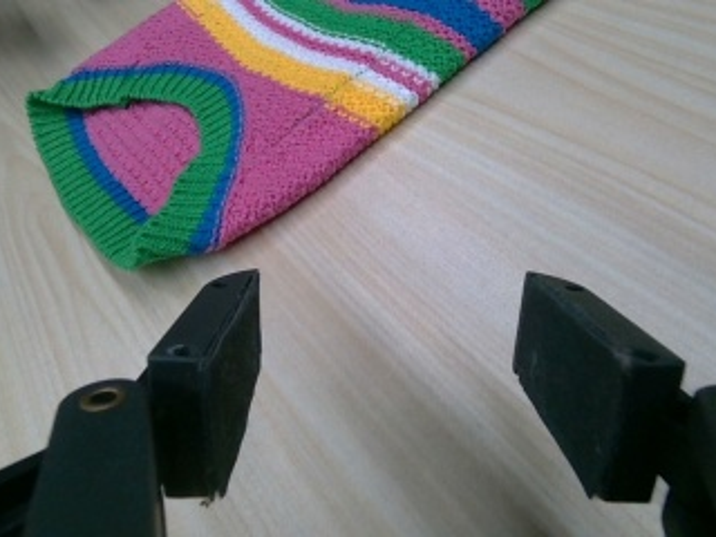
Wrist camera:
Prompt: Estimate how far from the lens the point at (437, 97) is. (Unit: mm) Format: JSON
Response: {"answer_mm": 182}

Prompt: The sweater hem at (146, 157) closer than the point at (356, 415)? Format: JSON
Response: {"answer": false}

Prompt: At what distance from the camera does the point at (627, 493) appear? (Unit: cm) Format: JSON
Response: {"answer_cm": 7.0}

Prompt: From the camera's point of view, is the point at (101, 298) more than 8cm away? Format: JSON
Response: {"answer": true}

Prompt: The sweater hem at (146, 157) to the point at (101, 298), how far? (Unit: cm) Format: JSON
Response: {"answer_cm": 6.6}

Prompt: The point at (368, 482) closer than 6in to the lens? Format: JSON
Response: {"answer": true}

